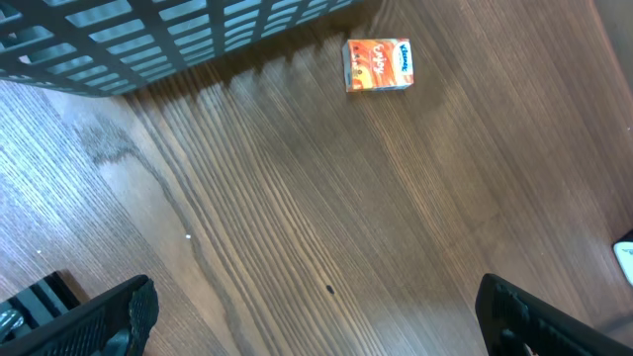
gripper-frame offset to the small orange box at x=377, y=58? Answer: 0.07 metres to the right; 0.04 metres up; 0.30 metres forward
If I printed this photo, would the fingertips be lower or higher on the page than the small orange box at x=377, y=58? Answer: lower
